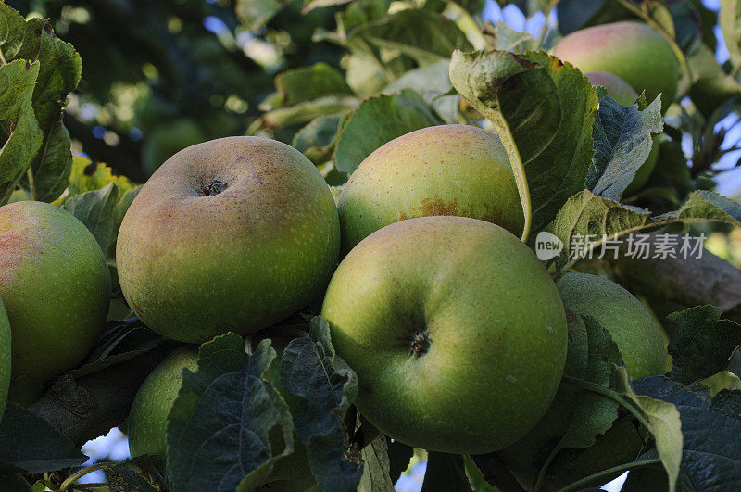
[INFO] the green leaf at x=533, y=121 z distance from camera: 35.5 cm
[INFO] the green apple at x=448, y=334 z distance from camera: 33.3 cm
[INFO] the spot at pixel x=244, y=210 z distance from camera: 36.2 cm
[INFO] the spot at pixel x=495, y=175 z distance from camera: 38.9 cm
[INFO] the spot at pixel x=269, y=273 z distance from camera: 36.1 cm
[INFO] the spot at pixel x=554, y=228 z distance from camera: 37.6 cm
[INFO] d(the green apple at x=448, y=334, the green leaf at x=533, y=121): 8.2 cm
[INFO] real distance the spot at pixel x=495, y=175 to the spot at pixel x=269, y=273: 9.5 cm
